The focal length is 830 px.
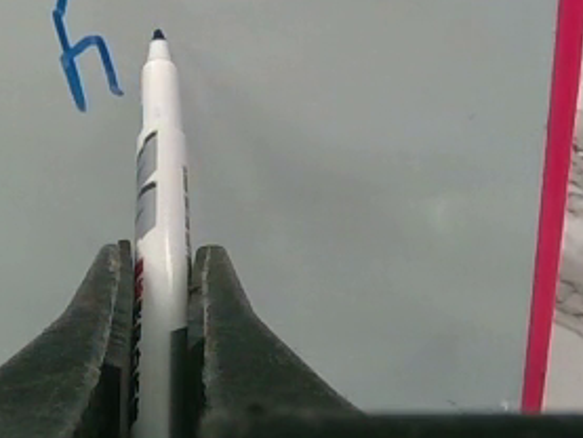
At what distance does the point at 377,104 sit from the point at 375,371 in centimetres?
9.2

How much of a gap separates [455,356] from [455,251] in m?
0.040

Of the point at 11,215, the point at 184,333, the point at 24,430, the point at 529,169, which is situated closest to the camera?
the point at 24,430

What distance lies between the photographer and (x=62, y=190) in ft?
0.731

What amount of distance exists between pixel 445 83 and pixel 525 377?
102 mm

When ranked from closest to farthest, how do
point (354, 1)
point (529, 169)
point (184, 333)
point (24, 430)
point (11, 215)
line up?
point (24, 430) → point (184, 333) → point (354, 1) → point (529, 169) → point (11, 215)

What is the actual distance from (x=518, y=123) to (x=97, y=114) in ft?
0.339

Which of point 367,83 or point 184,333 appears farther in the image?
point 367,83

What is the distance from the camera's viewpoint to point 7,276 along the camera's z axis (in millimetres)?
246

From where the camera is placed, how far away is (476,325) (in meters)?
0.240

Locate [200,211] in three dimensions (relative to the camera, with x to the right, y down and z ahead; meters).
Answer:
(-0.025, -0.002, 0.223)

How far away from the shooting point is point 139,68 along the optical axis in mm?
197

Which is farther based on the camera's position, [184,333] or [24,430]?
[184,333]

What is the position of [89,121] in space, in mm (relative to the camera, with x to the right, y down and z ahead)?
(-52, -25, 208)

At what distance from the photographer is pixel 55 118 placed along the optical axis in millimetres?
208

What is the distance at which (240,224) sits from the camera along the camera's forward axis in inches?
8.84

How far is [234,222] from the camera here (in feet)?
0.736

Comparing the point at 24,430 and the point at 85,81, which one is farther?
the point at 85,81

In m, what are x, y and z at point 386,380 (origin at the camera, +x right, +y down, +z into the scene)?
(0.028, 0.048, 0.257)

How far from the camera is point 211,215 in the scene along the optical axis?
0.223 metres

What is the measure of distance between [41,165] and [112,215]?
0.024m

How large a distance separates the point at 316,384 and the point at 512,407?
186 millimetres

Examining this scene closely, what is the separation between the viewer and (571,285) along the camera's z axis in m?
0.327
